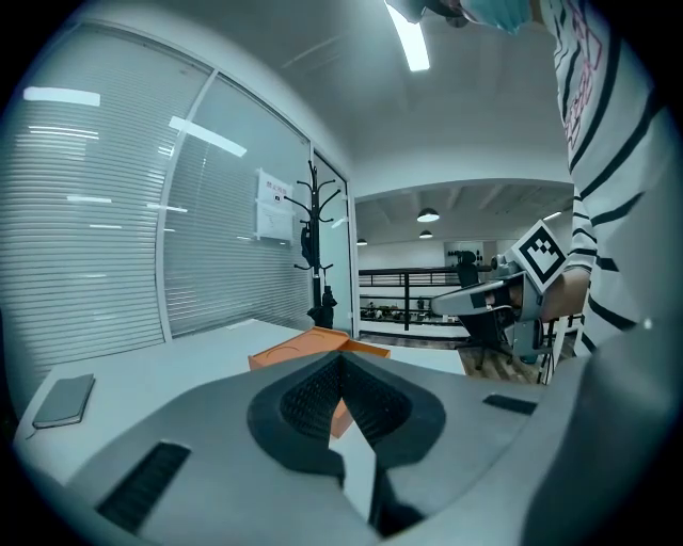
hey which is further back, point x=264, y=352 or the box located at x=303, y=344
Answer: The box located at x=303, y=344
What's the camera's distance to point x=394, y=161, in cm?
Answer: ~210.5 cm
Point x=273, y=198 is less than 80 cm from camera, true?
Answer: No
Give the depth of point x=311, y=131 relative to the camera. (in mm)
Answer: ~1431 mm
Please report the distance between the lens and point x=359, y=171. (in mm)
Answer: ~2368 mm
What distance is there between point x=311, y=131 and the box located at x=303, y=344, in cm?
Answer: ~205.3 cm
